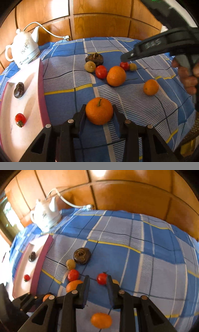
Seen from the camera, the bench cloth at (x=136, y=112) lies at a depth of 0.12 metres.
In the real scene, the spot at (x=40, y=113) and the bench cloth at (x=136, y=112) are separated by 0.15 metres, point to point.
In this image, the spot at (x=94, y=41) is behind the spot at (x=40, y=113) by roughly 0.25 metres.
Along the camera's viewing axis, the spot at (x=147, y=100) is 0.13 metres out.
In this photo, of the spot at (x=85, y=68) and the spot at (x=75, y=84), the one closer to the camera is the spot at (x=75, y=84).
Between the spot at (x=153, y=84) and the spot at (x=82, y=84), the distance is 0.15 metres.
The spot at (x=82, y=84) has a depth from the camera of 0.15 metres.
